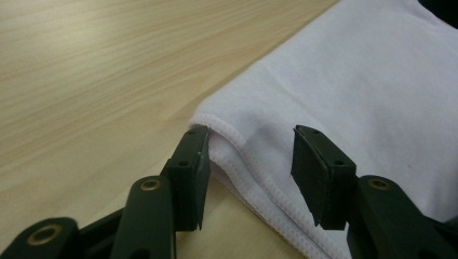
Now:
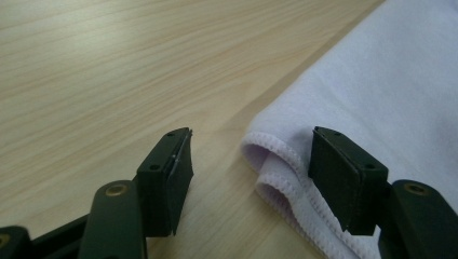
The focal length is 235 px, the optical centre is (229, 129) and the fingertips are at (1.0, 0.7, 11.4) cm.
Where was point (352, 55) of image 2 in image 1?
[300, 49]
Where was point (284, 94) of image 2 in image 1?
[231, 81]
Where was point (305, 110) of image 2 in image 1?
[246, 92]
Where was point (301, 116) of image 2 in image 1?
[242, 97]
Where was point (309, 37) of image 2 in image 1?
[266, 34]
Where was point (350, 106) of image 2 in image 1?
[293, 92]
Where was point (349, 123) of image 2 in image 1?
[288, 104]
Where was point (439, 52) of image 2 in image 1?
[386, 47]
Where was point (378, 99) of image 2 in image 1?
[322, 87]
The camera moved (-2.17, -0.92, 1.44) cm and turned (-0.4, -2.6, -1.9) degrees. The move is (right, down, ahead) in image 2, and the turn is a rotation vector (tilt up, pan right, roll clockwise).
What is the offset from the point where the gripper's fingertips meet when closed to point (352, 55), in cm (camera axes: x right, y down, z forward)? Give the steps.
In image 1: (300, 49)
Lens distortion: small
With the camera's turn undone = (300, 49) rotated by (0.4, 2.6, 1.9) degrees = (315, 49)
Parallax in x = 315 - 352 = -37 px
Pixels from centre = 315 - 229 = 86 px
Depth = (focal length × move right - pixels from centre × move ahead) / parallax = (235 × (-2.17) - 86 × 1.44) / (-37) = (-509.95 - 123.84) / (-37) = -633.79 / (-37) = 17.1 cm
Right of the camera ≈ 9.1 cm
Down from the camera ≈ -5.4 cm
Offset = (right, down, depth) - fingertips = (9.1, -5.4, 17.1) - (1.0, 0.7, 11.4) = (8.1, -6.1, 5.7) cm
Between the fingers? no
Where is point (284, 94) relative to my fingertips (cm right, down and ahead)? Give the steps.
In image 1: (231, 81)
Lens distortion: small
With the camera's turn undone = (231, 81) rotated by (0.4, 2.6, 1.9) degrees = (243, 79)
Parallax in x = 243 - 284 = -41 px
Pixels from centre = 243 - 229 = 14 px
Depth = (focal length × move right - pixels from centre × move ahead) / parallax = (235 × (-2.17) - 14 × 1.44) / (-41) = (-509.95 - 20.16) / (-41) = -530.11 / (-41) = 12.9 cm
Right of the camera = (x - centre x) × depth / focal length = (284 - 229) × 12.9 / 235 = 3.0 cm
Down from the camera = (y - centre y) × depth / focal length = (94 - 129) × 12.9 / 235 = -1.9 cm
Offset = (right, down, depth) - fingertips = (3.0, -1.9, 12.9) - (1.0, 0.7, 11.4) = (2.0, -2.6, 1.5) cm
Between the fingers? no
